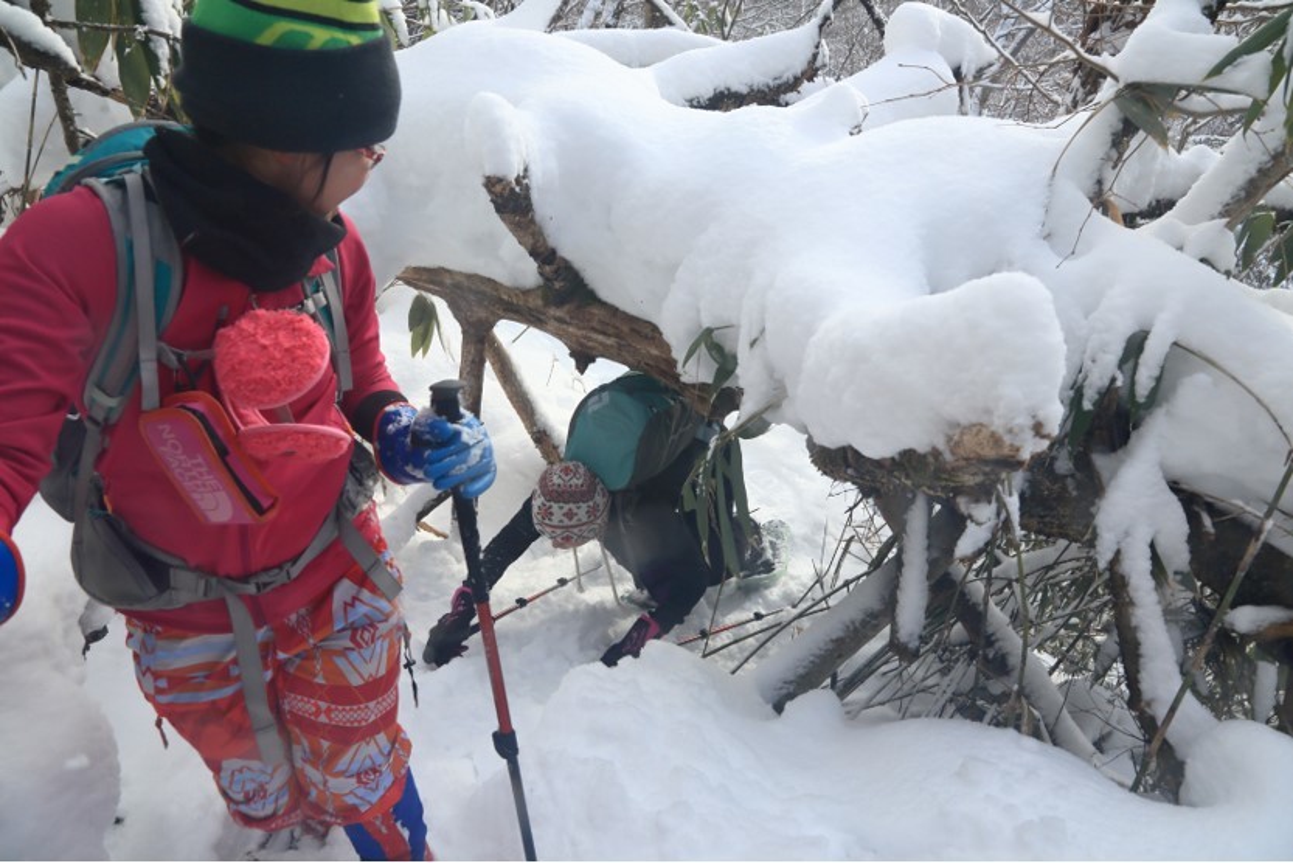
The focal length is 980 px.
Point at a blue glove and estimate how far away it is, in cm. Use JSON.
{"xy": [435, 450], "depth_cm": 128.9}
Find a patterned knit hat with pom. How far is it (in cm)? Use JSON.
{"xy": [570, 505], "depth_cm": 210.3}
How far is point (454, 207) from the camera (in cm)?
199.7
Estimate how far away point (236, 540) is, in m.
1.21
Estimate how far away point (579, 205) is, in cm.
178.7
